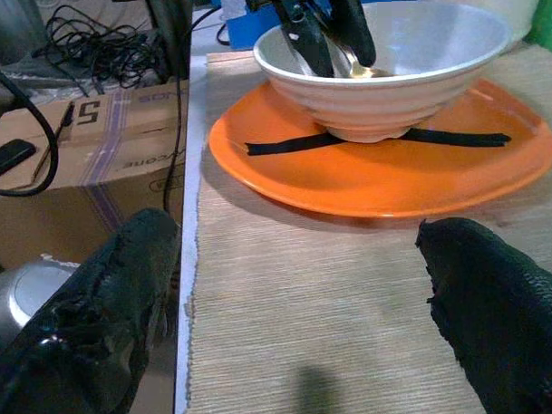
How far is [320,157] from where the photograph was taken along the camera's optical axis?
0.829 feet

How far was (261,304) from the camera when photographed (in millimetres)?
176

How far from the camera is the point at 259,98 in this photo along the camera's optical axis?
0.309 m

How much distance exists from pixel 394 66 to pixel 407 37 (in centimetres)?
2.4

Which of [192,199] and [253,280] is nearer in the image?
[253,280]

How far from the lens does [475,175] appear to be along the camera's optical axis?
215 millimetres

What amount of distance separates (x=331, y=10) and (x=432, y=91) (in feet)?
0.419

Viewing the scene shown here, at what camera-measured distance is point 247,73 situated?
0.383m

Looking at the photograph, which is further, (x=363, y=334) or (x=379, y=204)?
(x=379, y=204)

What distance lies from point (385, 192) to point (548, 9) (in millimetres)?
273

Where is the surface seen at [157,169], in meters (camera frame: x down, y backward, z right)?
(-0.059, -0.580, -0.189)

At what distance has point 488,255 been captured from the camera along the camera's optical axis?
7.5 cm

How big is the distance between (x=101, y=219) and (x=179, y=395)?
549 mm

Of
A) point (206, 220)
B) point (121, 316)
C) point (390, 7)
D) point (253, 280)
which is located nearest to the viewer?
point (121, 316)

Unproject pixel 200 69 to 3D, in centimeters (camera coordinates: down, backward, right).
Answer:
(-15.6, -40.9, -8.5)

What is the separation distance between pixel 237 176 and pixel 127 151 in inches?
18.79

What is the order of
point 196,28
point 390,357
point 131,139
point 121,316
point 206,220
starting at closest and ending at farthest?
point 121,316
point 390,357
point 206,220
point 196,28
point 131,139

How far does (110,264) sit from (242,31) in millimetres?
408

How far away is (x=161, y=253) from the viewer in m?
0.086

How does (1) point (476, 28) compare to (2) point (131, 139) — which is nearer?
(1) point (476, 28)

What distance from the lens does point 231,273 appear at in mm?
191

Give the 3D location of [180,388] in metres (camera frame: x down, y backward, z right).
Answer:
(0.077, -0.156, -0.040)

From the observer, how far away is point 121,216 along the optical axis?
2.077 feet
